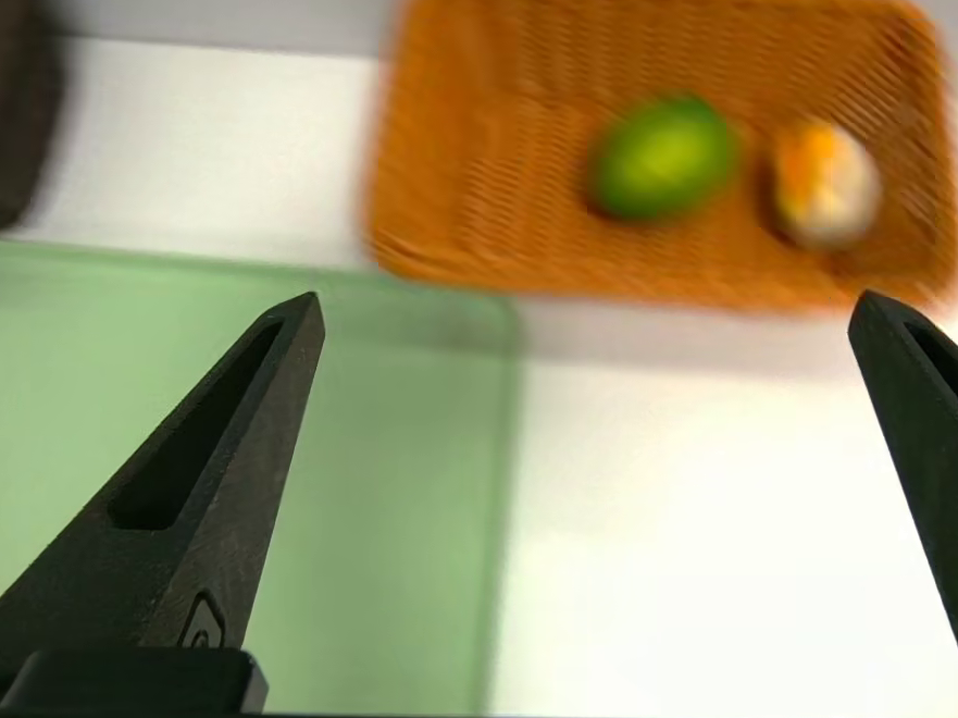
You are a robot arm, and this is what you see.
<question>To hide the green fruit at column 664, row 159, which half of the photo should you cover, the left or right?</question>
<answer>right</answer>
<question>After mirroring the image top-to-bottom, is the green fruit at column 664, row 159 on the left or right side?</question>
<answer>right</answer>
